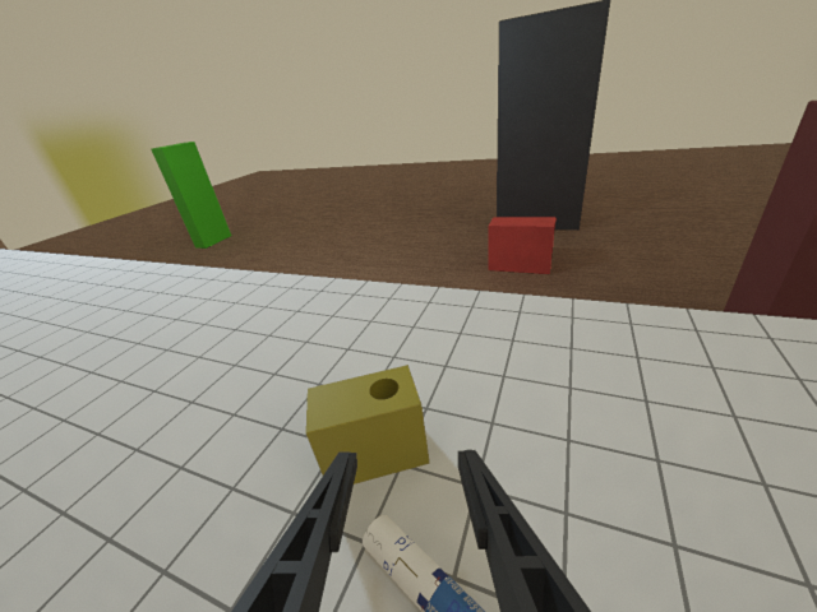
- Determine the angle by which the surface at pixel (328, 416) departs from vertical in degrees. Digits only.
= 90
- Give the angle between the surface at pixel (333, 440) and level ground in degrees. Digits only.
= 90
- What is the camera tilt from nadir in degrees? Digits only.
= 59
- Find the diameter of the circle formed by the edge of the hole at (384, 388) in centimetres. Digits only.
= 1.8
